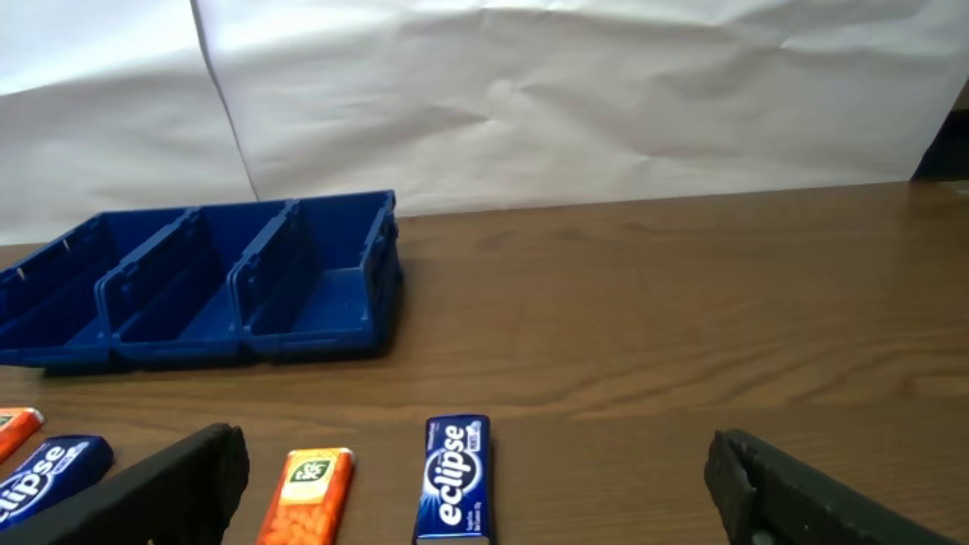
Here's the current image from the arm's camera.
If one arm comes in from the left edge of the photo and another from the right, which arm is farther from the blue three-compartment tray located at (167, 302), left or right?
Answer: Right
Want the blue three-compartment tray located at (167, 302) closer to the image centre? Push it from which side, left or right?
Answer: Left
